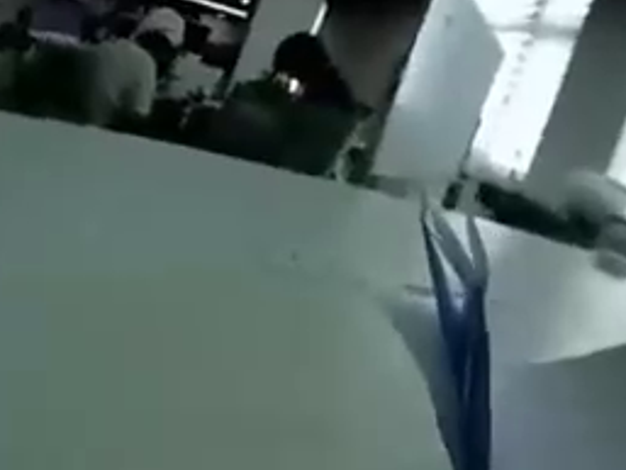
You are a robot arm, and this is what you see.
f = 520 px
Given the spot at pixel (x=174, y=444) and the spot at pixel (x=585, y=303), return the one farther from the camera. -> spot at pixel (x=585, y=303)
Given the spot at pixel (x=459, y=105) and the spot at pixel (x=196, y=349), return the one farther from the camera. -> spot at pixel (x=459, y=105)
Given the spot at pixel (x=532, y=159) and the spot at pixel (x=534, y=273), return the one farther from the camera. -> spot at pixel (x=532, y=159)
